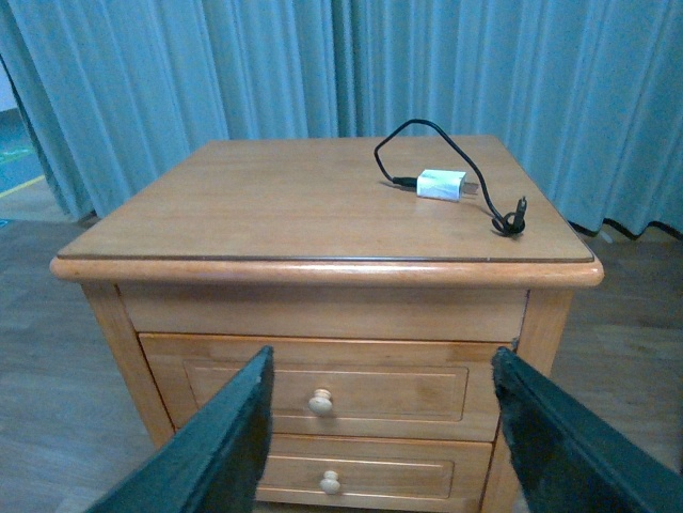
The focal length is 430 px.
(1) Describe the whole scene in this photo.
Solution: A wooden cabinet with drawers stands on a grey plank floor in front of blue curtains. On its top lies a white power adapter with a black cable attached. Two dark gripper fingers reach in from the bottom of the view.
(2) How far does the white adapter at (441, 184) lie from the point of view of this shot? A rough figure will do.
Solution: 448 millimetres
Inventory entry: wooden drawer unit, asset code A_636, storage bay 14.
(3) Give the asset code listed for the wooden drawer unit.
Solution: The asset code is A_636.
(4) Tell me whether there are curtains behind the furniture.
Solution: Yes, curtains hang behind it.
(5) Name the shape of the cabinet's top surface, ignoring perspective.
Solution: Rectangular, with rounded edges
